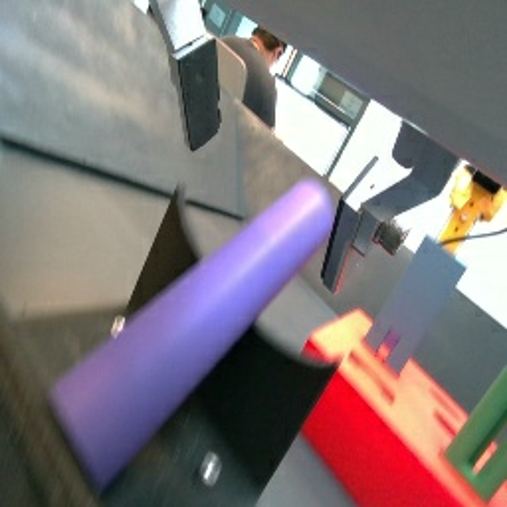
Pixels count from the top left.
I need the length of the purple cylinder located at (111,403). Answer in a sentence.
It measures roughly 5.9 in.
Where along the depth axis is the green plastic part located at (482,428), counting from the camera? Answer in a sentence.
It's 8.1 in away.
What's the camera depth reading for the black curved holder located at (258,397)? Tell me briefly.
About 6.2 in.
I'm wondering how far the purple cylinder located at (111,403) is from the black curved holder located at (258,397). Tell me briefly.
Estimated: 3.1 in.
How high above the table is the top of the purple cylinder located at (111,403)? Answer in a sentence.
Its top is 4.3 in up.
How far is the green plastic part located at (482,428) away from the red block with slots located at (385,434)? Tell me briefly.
Around 2.6 in.
